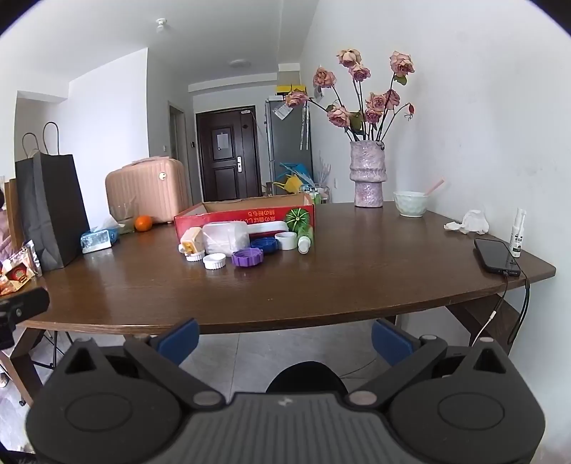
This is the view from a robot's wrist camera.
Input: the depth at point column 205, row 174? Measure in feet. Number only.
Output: 15.7
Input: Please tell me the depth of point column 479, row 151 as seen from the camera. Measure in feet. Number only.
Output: 1.6
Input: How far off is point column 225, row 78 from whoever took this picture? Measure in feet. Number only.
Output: 12.8
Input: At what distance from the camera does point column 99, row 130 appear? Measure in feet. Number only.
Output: 7.8
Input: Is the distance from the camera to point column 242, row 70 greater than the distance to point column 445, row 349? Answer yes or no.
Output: Yes
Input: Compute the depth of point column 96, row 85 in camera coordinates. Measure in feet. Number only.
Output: 7.1
